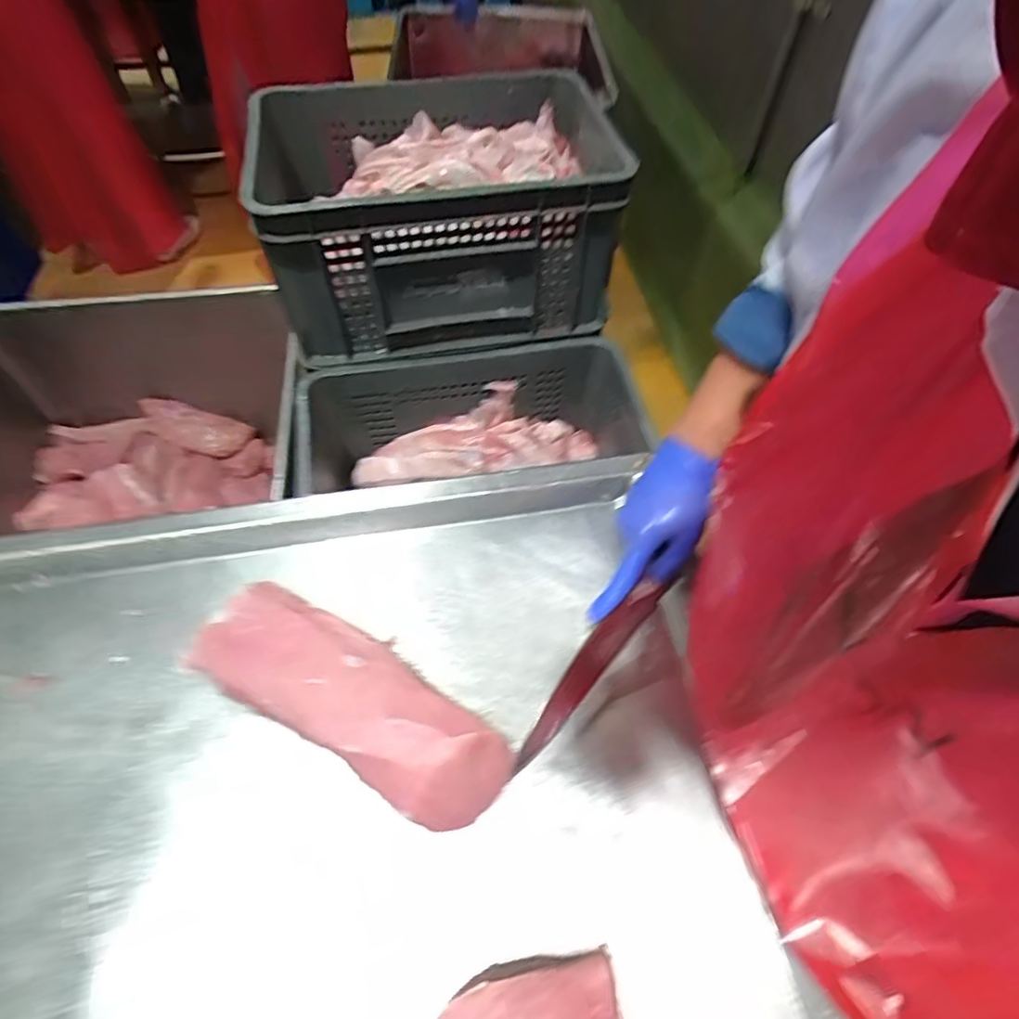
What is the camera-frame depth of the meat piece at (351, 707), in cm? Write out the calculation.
Opposite edges: (222, 613), (496, 801)
True span across the line of sight ≈ 29.6 cm
Apparent span = sqrt((496 - 222)^2 + (801 - 613)^2) = 332 px
Focal length ≈ 570 px
Distance = focal length * true span / apparent span = 570 * 29.6 / 332 = 50.8 cm
